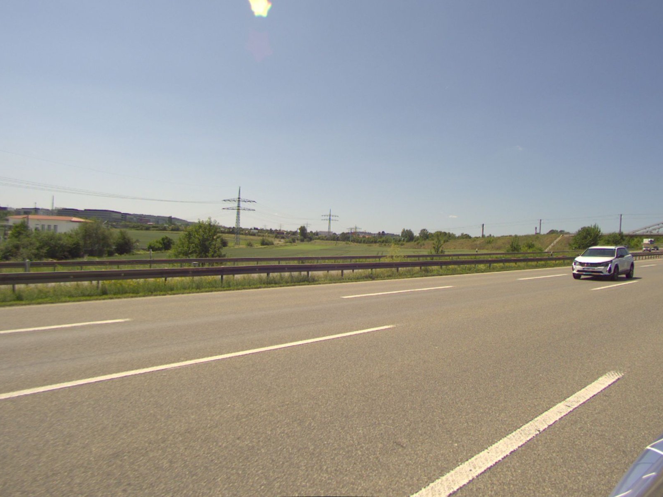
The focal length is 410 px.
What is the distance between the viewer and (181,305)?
1046 cm

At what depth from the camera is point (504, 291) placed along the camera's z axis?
1402 centimetres

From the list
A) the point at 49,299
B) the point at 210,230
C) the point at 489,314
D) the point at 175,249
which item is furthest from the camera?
the point at 210,230

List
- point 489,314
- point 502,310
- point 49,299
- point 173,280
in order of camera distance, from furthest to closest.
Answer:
point 173,280, point 49,299, point 502,310, point 489,314

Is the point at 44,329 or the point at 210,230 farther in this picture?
the point at 210,230

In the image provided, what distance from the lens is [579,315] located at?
915 centimetres

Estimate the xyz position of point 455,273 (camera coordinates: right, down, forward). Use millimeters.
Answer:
(6981, 1344, 23266)

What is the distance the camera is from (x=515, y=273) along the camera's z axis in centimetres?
2324

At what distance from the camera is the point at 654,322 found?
8327 mm

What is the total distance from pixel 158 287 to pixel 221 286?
206 centimetres

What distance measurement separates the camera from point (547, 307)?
1025cm

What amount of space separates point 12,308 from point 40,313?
135 centimetres

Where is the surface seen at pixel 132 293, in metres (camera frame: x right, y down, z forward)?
(-5.93, 1.29, 12.24)

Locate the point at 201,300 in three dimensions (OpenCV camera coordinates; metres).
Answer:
(-3.56, 1.38, 11.27)

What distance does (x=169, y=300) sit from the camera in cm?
1141

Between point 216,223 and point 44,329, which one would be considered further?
point 216,223

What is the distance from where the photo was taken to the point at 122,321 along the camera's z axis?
26.7 feet

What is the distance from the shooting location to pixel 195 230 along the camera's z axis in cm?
3327

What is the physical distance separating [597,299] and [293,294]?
29.3 ft

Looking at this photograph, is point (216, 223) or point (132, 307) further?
point (216, 223)

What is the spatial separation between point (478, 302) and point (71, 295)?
1125cm

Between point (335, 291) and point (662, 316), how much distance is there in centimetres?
853

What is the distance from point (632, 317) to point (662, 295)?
591 cm
